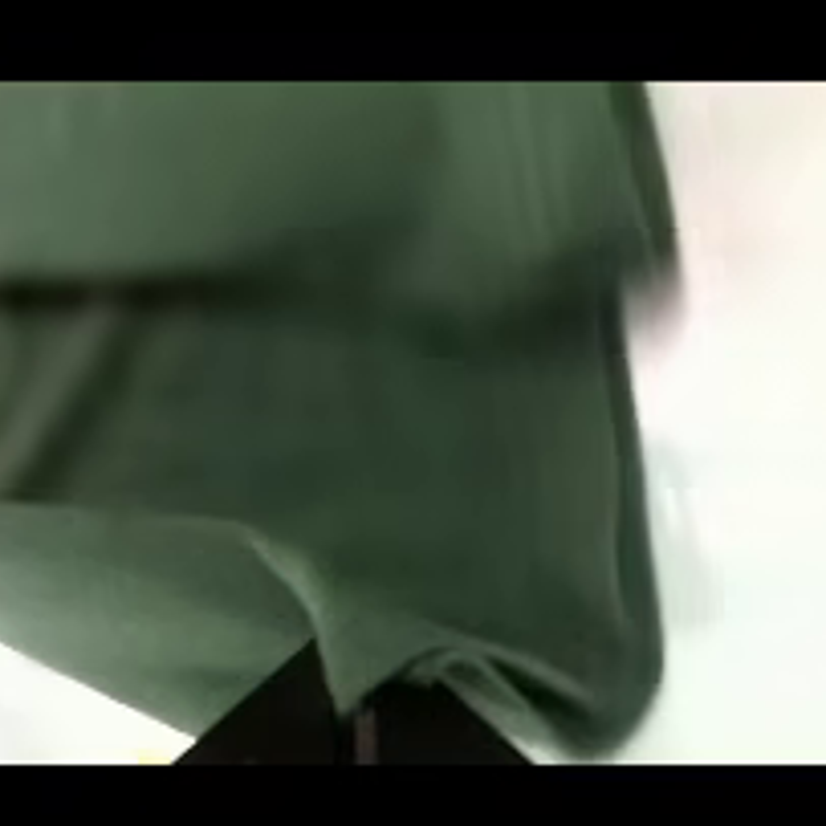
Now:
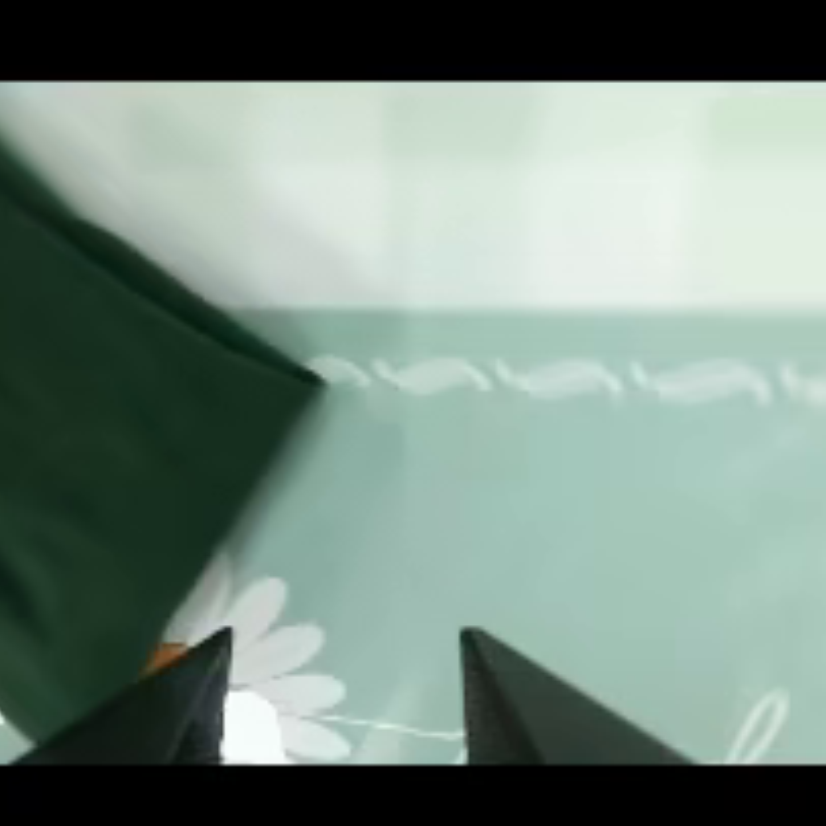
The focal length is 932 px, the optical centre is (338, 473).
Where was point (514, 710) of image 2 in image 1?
on the gripper
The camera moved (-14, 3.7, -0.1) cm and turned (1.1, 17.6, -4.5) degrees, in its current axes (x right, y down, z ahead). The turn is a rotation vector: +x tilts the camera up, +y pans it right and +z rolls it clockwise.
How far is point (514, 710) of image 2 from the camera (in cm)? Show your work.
Match in image 1: it moves with the camera, so can't triangulate
Depth by eye ≈ 15.6 cm
